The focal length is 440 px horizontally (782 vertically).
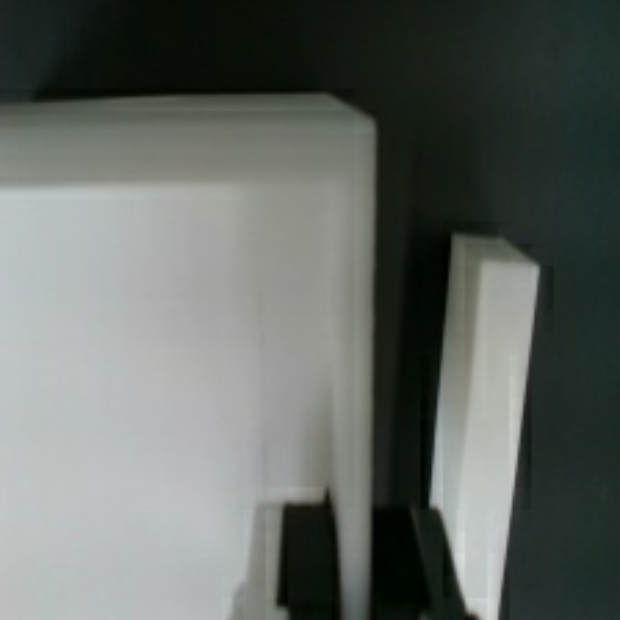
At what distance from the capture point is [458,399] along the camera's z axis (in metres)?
0.170

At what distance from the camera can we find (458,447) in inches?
6.63

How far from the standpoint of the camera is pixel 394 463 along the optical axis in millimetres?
193

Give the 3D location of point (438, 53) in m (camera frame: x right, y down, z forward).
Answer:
(0.048, -0.054, 0.169)

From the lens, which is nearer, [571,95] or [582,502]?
[571,95]

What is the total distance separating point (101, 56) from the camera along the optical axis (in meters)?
0.165

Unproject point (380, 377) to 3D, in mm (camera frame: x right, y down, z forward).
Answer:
(28, 18, 187)

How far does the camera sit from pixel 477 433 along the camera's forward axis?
16.2 cm

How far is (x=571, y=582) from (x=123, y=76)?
9.14 inches

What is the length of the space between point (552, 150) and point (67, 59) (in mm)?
189

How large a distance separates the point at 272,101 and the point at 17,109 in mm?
88

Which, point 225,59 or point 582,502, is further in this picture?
point 582,502

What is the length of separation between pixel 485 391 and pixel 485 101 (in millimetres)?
64

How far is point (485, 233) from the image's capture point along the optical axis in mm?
180

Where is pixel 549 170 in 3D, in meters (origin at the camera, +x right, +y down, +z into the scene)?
(0.095, -0.031, 0.177)

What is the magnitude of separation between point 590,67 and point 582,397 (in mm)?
78

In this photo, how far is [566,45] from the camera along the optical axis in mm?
170

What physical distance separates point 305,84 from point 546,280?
0.361ft

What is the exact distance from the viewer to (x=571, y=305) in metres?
0.186

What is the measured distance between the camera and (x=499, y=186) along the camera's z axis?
6.98 inches
